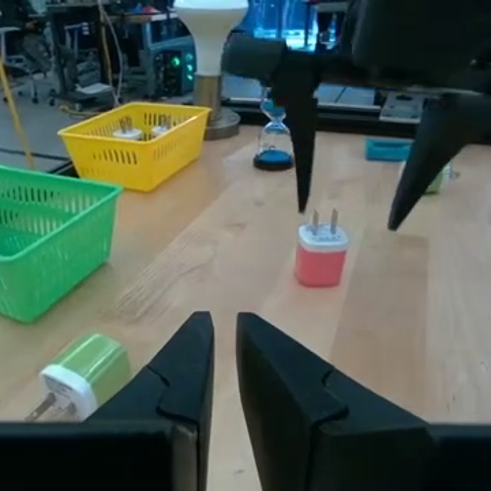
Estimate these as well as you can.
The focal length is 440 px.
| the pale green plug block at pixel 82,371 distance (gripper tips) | 0.110 meters. |
